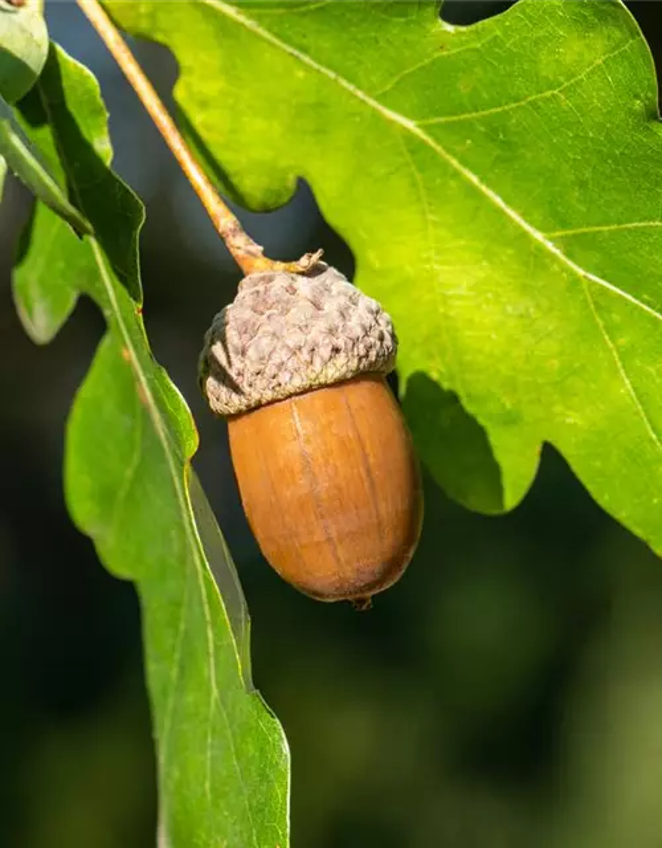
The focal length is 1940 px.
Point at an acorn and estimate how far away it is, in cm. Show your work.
Position in the image: (317, 432)
Edge pixels: (272, 270), (362, 607)
Size in the image = sqrt((362 - 272)**2 + (607 - 270)**2) = 349 px
Physical size ~ 3.0 cm
Distance = focal length * physical size / size in the image = 1940 * 3.0 / 349 = 16.7 cm
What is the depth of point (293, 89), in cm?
18.6
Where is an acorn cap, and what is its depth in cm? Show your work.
Position in the image: (291, 339)
Edge pixels: (200, 367), (384, 312)
Size in the image = sqrt((384 - 200)**2 + (367 - 312)**2) = 192 px
Physical size ~ 1.7 cm
Distance = focal length * physical size / size in the image = 1940 * 1.7 / 192 = 17.2 cm
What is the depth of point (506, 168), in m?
0.179
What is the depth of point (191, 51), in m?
0.188
